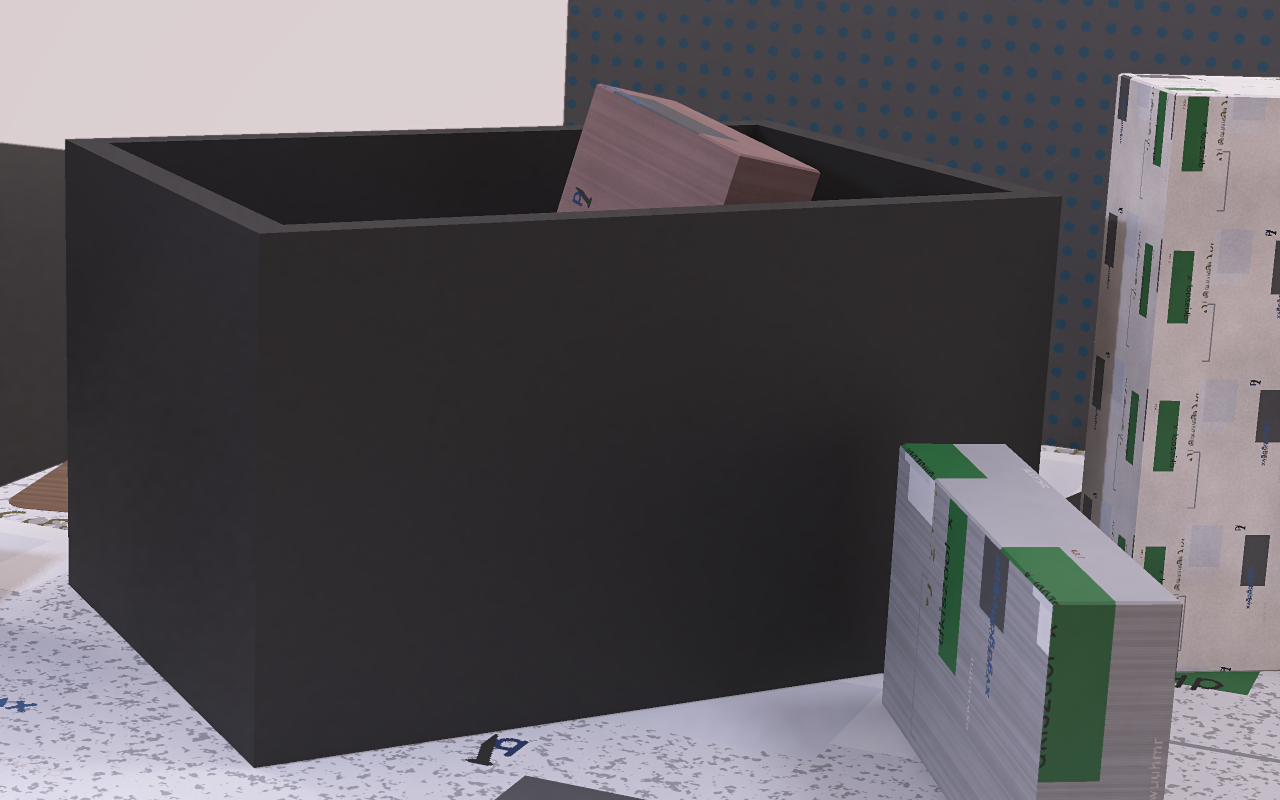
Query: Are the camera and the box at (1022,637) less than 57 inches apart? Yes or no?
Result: Yes.
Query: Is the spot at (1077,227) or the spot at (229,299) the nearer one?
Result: spot at (229,299)
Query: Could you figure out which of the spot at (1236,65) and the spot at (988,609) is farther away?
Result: spot at (1236,65)
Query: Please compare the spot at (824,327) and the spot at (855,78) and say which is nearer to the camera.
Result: spot at (824,327)
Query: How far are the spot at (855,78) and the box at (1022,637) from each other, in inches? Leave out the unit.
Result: 34.1
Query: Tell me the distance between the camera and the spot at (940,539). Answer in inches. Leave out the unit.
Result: 32.0
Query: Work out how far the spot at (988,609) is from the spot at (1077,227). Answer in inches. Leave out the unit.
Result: 31.2
